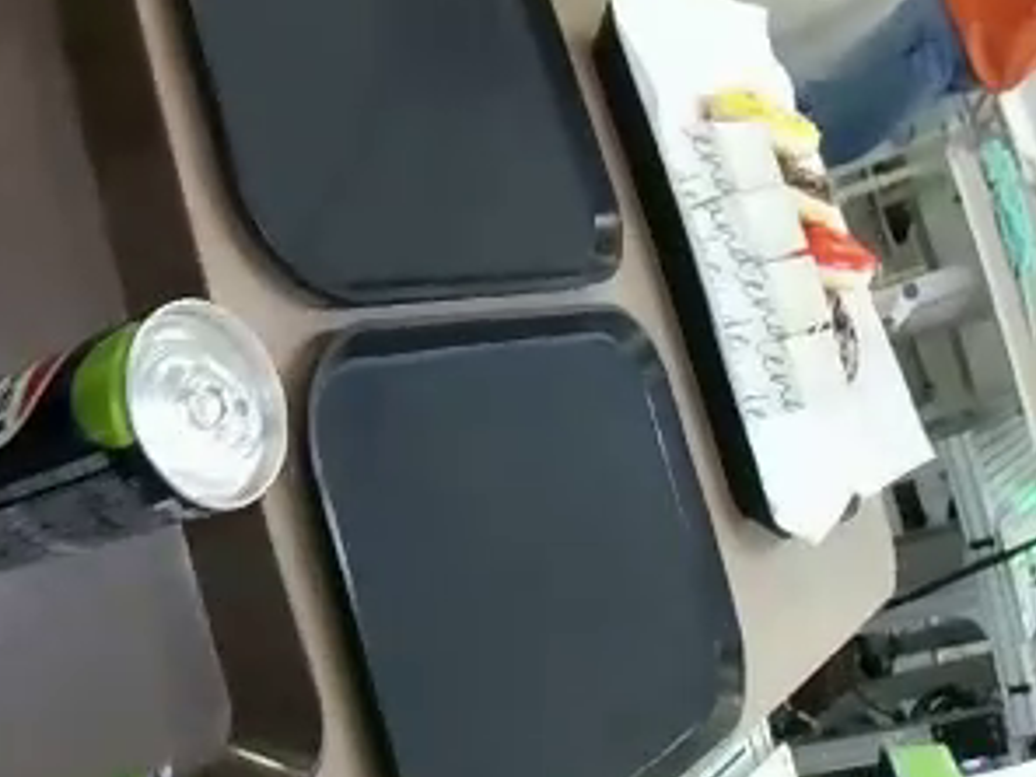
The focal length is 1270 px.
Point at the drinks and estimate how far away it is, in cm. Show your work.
Location: (89, 446)
Edges: (50, 361), (127, 537)
Apparent size = √((127 - 50)² + (537 - 361)²) = 192 px
Real size ≈ 4.7 cm
Distance = focal length · real size / apparent size = 1270 · 4.7 / 192 = 31.1 cm
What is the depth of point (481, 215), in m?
0.65
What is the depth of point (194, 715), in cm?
41.7
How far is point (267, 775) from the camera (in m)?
0.42
